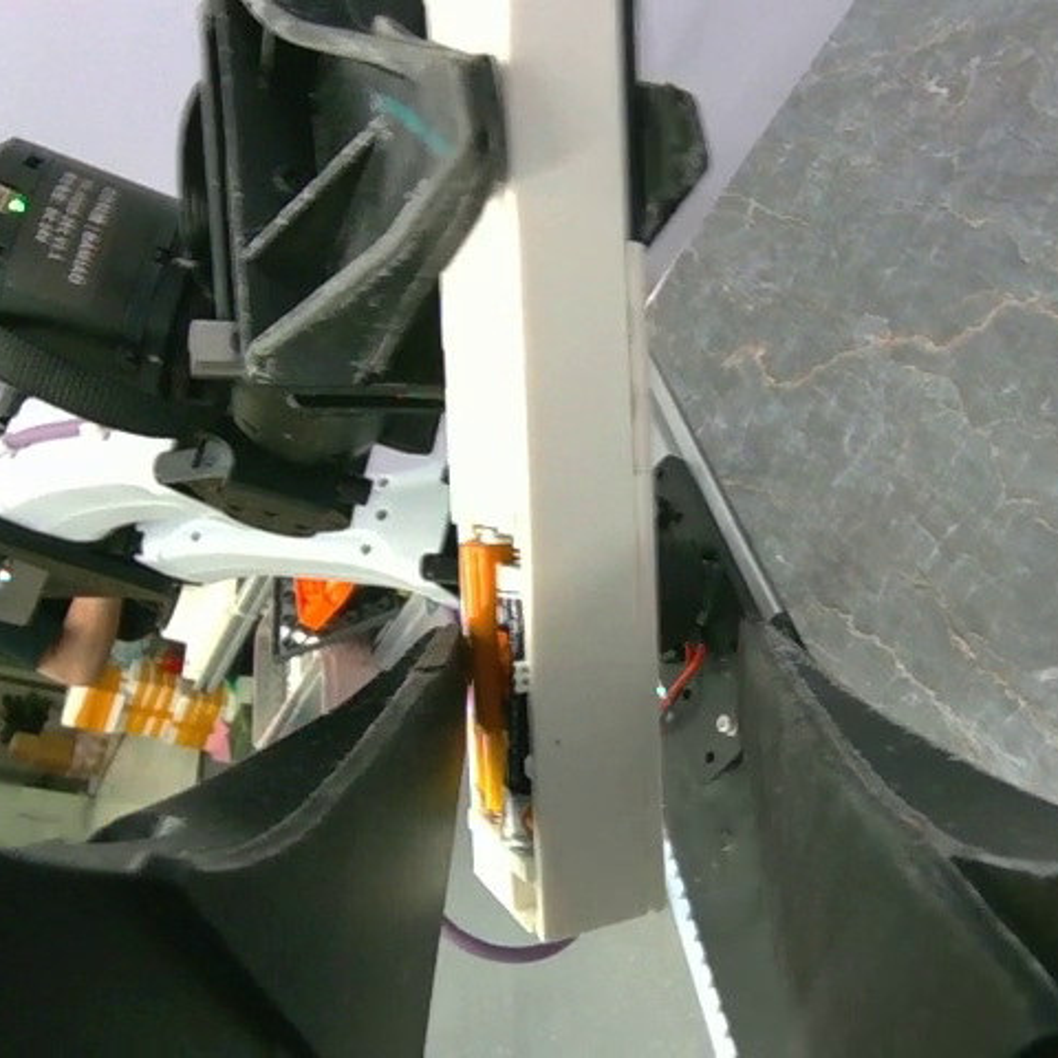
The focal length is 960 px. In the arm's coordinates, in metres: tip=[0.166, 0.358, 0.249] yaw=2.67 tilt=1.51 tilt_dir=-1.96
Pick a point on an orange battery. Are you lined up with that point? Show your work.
Orange battery: pixel (483, 662)
Spot straight below the gripper: (601, 641)
Gap right in the picture ~ -0.010 m
Gap up in the picture ~ -0.004 m
Picture right, in the arm's axes = (cos(yaw), sin(yaw)) = (cos(2.67), sin(2.67)) = (-0.891, 0.454)
Picture up, in the arm's axes = (-sin(yaw), cos(yaw)) = (-0.454, -0.891)
Move = gap right * picture right + gap up * picture up = -0.010 * (-0.891, 0.454) + (-0.004) * (-0.454, -0.891) = (0.011, -0.001) m
Goal = tip + move = (0.166, 0.358) + (0.011, -0.001) = (0.177, 0.357) m
Length of the move = sqrt(0.011**2 + (-0.001)**2) = 0.011 m
Lined up (within 0.02 m)? 0.011 < 0.02, so yes
